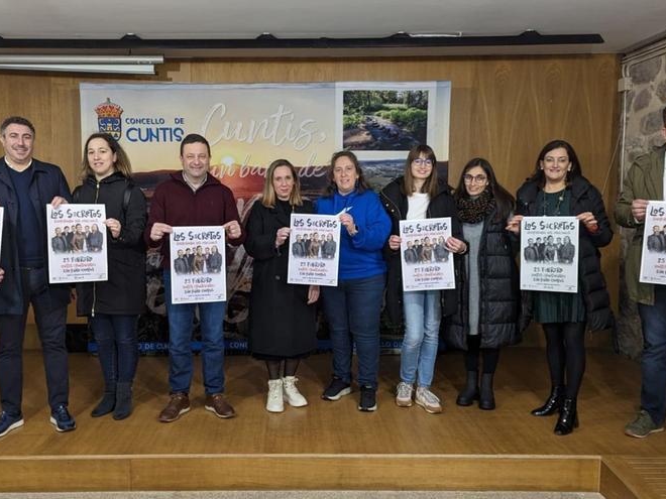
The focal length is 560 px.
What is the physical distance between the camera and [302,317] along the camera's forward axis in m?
3.32

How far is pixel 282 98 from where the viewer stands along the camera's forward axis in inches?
183

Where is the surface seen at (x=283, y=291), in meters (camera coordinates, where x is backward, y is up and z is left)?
(-3.26, -0.25, 0.29)

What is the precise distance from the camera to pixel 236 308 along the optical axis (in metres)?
4.74

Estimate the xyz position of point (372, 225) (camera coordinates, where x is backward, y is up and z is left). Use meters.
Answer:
(-3.24, 0.14, -0.22)

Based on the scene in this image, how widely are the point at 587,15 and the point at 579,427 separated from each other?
2629 mm

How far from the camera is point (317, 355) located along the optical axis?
4.73m

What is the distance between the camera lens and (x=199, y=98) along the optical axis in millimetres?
4601

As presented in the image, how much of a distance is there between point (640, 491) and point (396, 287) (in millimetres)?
1507

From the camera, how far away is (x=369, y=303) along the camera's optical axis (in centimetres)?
335

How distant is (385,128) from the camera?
471 cm

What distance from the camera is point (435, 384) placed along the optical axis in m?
3.98

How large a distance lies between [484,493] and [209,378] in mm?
1619

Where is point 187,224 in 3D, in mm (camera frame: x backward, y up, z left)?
(-3107, 141, 816)

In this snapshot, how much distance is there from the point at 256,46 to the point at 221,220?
68.9 inches

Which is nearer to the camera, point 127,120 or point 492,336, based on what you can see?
point 492,336

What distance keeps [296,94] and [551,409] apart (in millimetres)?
3000

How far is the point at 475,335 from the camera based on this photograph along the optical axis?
11.0ft

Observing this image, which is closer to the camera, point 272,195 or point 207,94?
point 272,195

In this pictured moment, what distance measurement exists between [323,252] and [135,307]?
1.10 meters
